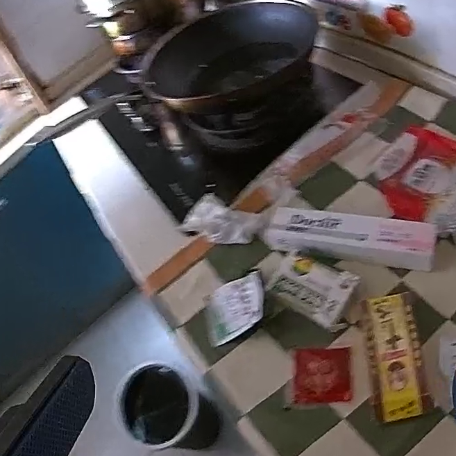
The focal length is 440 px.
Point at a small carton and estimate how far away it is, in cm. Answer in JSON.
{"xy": [312, 289], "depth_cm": 40.5}
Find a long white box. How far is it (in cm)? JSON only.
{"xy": [350, 237], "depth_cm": 40.6}
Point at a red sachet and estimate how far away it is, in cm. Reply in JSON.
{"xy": [323, 374], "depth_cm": 36.4}
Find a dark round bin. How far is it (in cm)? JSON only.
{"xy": [158, 407], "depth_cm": 112.5}
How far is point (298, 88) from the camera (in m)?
0.56
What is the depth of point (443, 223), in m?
0.39
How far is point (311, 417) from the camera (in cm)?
34.6
